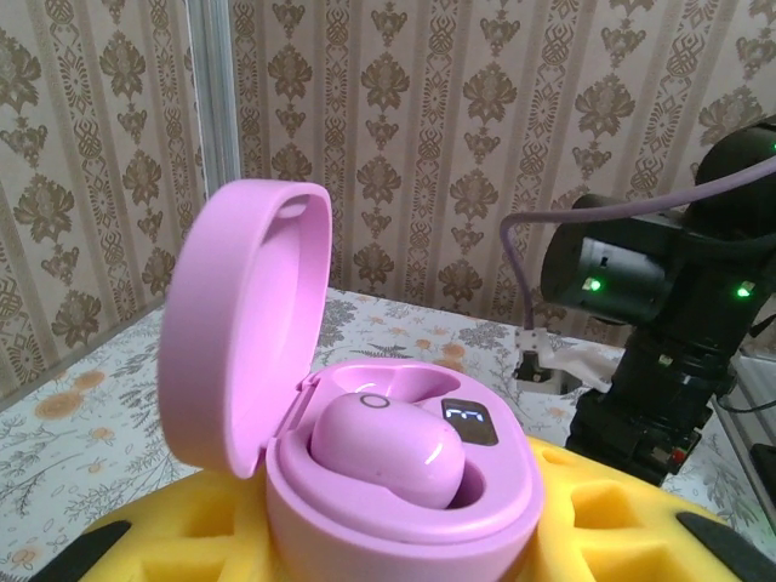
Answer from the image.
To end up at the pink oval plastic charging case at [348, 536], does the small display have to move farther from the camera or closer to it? closer
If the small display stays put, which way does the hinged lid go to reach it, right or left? right
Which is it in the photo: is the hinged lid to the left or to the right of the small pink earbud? left
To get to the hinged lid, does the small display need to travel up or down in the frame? up
